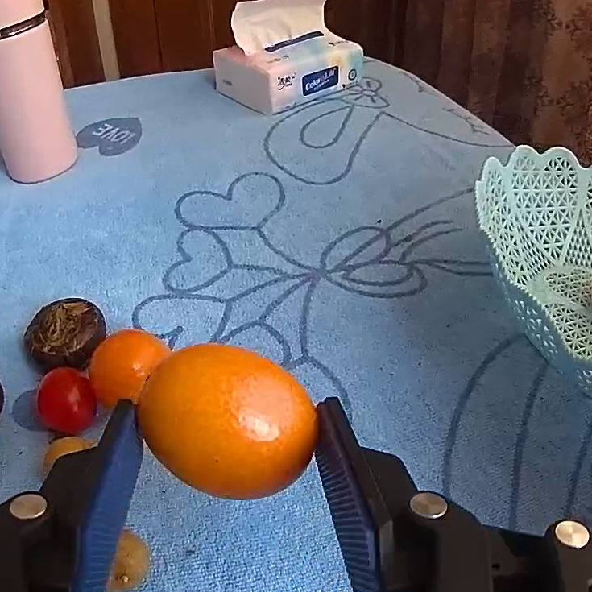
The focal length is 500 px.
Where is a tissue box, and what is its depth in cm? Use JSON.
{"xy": [287, 68], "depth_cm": 41.0}
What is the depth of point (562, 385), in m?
0.202
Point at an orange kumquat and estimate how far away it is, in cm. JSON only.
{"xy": [229, 422], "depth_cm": 10.1}
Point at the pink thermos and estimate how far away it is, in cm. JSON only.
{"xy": [20, 84], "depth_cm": 32.3}
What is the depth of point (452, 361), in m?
0.221
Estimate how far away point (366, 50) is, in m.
1.204
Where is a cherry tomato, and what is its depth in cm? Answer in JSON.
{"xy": [66, 399], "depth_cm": 19.6}
